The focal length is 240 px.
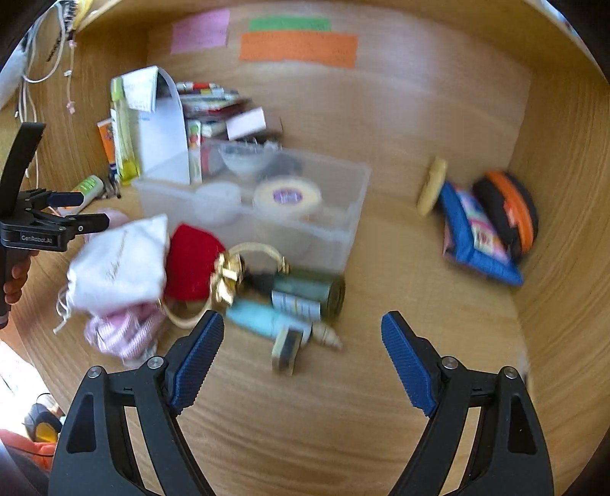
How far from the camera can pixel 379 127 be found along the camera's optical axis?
34.2 cm

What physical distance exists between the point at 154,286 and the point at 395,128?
0.400 m

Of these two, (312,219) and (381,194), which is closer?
(312,219)

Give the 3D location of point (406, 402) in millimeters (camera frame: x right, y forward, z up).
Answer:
(83, 146, -119)

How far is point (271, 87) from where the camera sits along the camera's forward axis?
0.342 metres

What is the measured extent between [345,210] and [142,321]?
284mm

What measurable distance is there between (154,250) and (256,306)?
101 mm

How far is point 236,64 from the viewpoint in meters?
0.320

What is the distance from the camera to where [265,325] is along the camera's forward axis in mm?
179

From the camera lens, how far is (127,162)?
1.087ft

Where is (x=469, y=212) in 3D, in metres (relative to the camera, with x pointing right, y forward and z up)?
(0.231, 0.262, 0.056)

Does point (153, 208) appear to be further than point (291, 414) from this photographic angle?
Yes

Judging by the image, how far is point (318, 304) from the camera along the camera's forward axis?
0.167 meters

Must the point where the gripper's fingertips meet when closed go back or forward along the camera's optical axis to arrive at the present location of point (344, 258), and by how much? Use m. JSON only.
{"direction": "forward", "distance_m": 0.051}

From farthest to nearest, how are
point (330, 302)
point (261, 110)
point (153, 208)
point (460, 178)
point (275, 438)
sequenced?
point (460, 178)
point (261, 110)
point (153, 208)
point (330, 302)
point (275, 438)

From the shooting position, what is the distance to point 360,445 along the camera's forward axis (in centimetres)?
12.1

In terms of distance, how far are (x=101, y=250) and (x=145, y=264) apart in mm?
54

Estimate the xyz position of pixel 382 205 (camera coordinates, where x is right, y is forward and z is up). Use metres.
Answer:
(0.135, 0.373, 0.079)

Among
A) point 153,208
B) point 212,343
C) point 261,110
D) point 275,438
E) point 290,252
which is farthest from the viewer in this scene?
point 261,110

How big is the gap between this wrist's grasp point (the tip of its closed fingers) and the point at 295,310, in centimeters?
4.9

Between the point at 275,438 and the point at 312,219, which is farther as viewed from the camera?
the point at 312,219

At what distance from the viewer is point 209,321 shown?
0.308ft

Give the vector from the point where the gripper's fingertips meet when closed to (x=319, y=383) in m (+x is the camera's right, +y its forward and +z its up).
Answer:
(0.013, 0.030, -0.063)

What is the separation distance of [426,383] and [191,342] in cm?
8.6

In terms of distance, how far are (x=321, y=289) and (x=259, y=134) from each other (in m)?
0.304

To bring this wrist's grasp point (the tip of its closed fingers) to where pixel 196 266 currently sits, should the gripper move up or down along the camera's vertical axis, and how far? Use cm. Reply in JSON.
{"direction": "up", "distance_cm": 2.5}

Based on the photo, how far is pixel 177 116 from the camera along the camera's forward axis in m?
0.286
